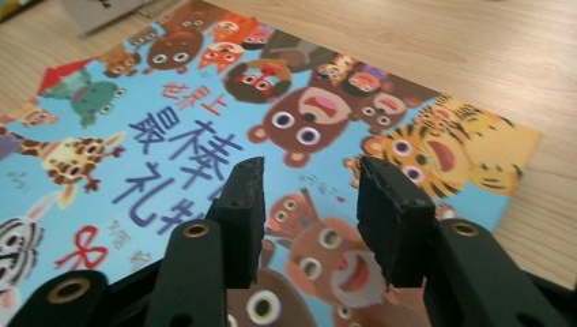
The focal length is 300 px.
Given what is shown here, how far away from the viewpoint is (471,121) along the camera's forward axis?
0.147 m

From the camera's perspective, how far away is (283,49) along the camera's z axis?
0.198 meters

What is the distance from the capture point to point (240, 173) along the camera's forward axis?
8.8 centimetres

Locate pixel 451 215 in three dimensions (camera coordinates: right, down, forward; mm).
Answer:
(68, 22, 122)

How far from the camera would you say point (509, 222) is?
138 millimetres

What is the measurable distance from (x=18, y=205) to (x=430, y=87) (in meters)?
0.246

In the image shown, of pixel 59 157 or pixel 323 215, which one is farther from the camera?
pixel 59 157

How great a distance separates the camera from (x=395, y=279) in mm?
75

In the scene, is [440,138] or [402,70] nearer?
[440,138]

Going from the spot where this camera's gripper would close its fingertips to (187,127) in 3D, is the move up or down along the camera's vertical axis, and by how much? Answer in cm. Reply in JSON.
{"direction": "up", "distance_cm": 2.7}

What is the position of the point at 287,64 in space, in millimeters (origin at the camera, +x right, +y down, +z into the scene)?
(0, -63, 189)

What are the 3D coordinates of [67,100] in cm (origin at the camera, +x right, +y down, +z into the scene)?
(-14.7, -4.2, 19.6)

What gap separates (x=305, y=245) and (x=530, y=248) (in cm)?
10.1

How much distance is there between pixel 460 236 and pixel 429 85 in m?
0.154

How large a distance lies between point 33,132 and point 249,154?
0.142 meters

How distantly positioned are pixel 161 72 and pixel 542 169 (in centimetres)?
23.1

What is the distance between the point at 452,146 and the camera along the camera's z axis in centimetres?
14.0

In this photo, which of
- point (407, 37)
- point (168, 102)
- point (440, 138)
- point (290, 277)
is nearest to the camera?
point (290, 277)

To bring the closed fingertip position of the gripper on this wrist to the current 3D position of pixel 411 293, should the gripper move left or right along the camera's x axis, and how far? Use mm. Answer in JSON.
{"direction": "right", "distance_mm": 36}

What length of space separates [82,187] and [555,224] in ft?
0.762

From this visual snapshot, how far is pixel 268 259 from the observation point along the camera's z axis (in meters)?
0.121

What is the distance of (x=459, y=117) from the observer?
14.9 cm

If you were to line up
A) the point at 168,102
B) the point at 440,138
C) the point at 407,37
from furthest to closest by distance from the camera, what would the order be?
the point at 407,37, the point at 168,102, the point at 440,138

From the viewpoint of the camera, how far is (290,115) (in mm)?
164

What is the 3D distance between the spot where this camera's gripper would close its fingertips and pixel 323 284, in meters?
0.040

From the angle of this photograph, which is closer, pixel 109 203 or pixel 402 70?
pixel 109 203

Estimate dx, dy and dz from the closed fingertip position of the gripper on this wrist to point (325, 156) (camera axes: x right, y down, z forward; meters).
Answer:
(0.010, -0.010, 0.033)
